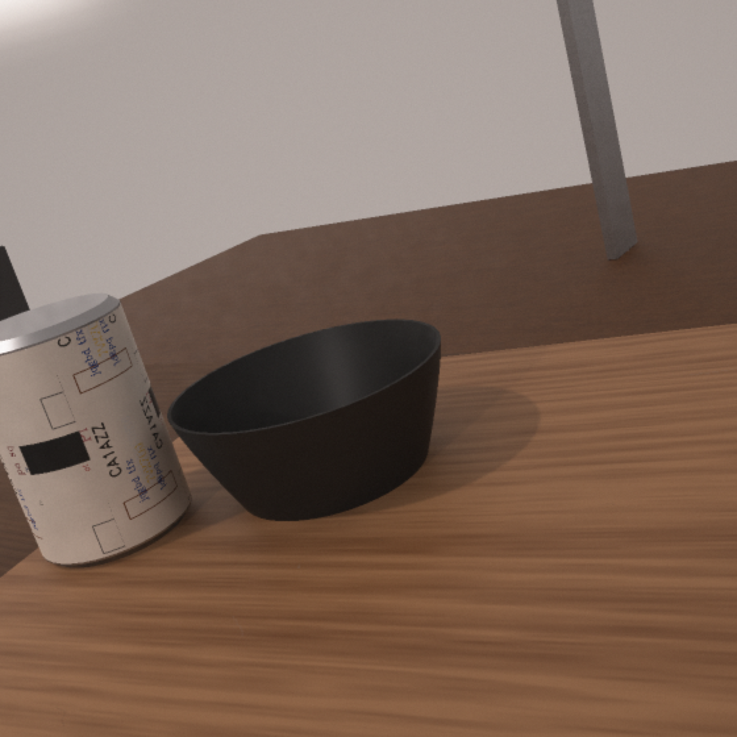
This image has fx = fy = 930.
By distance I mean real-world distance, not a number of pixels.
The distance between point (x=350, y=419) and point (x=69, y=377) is 12 centimetres.
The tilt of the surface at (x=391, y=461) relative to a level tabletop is 68°.
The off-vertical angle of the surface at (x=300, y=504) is 23°.
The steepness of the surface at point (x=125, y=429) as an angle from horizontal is 90°.
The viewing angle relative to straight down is 72°.
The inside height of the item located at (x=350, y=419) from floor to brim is 5 centimetres.
